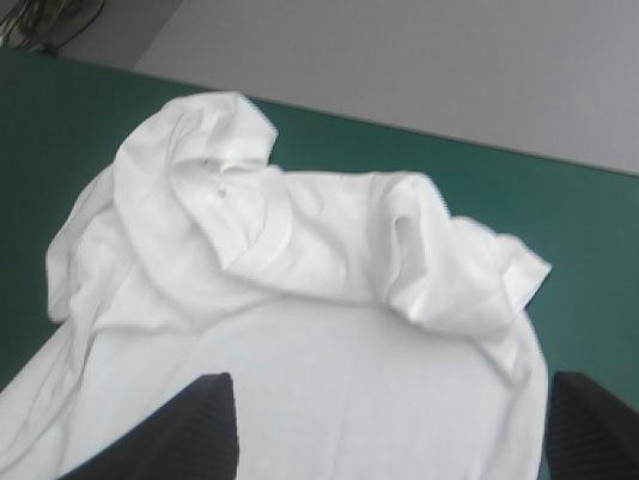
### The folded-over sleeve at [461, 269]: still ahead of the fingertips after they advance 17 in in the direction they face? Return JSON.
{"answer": false}

